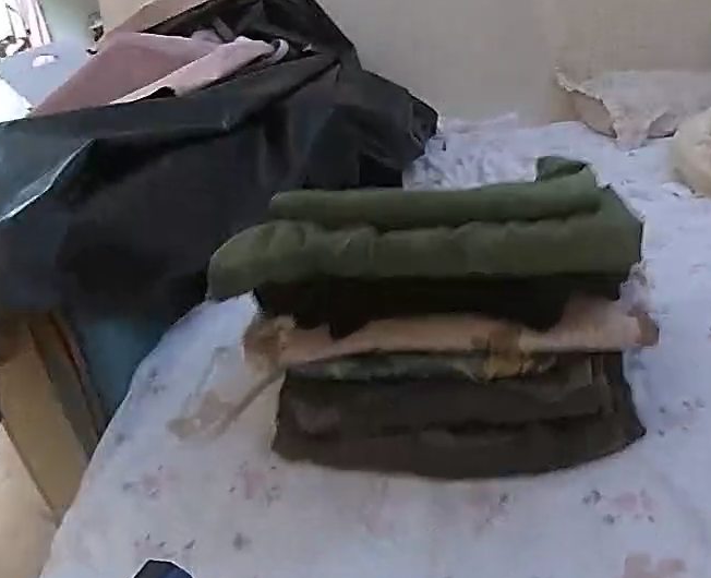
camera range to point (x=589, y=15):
58 in
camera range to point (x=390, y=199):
19 in
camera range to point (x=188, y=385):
25 in
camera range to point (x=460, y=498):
18 in
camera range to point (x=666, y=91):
52 in
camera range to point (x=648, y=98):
51 in
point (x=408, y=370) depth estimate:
21 in
